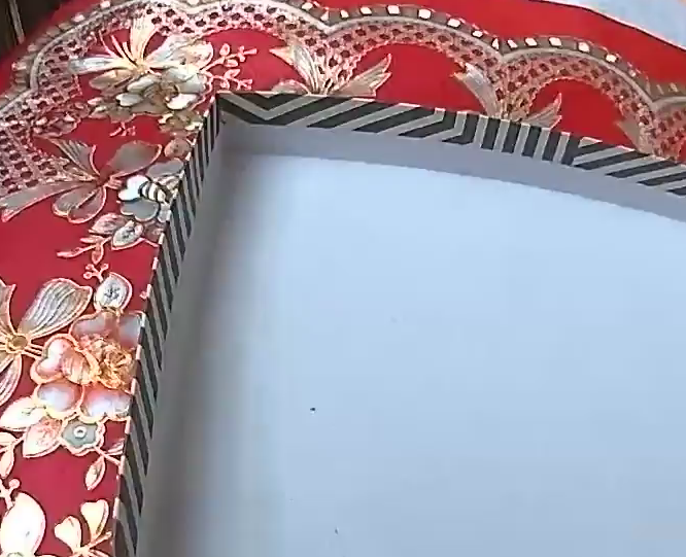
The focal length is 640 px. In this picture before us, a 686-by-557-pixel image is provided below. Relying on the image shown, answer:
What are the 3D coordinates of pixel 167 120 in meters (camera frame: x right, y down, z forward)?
(-0.092, -0.090, 0.336)

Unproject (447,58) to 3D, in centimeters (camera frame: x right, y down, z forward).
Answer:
(6.7, -13.9, 37.7)

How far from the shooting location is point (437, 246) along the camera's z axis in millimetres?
281

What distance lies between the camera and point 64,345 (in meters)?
0.225

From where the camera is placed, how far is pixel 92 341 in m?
0.228

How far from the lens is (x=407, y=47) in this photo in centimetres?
37.8

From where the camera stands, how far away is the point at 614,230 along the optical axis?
0.312 m

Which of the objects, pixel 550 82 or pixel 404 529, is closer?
pixel 404 529

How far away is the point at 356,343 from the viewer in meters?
0.237

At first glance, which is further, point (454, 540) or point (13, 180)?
point (13, 180)

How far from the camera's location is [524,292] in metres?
0.269

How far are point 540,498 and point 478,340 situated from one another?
0.068m

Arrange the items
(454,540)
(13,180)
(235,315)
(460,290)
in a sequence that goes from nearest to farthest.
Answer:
(454,540) < (235,315) < (460,290) < (13,180)

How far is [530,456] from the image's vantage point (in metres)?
0.213

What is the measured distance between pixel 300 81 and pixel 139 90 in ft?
0.308

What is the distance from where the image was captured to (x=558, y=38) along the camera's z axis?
1.297ft

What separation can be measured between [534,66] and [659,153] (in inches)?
3.77

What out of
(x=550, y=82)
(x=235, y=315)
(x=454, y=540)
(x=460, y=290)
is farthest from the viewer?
(x=550, y=82)

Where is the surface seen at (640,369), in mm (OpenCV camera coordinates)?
(128, 31, 250)

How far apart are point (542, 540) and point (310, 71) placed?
0.283 metres

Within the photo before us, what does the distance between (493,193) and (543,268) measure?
5.2 cm

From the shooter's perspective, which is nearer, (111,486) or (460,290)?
(111,486)

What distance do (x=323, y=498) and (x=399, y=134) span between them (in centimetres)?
18.5
